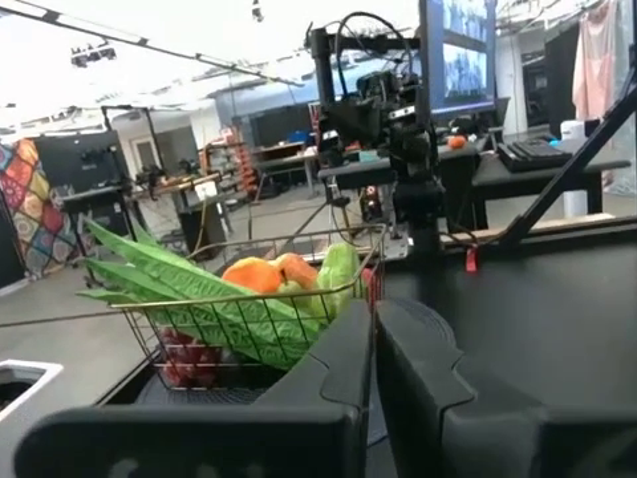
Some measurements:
Could you estimate how far the basket at x=252, y=319 is from the camera? 42.9 centimeters from the camera.
How far away does the spot at pixel x=212, y=373 sit from the point where this was shot? Depth: 46.3 centimeters.
What distance separates the spot at pixel x=628, y=410 from the camera? I'd estimate 3.4 centimeters.
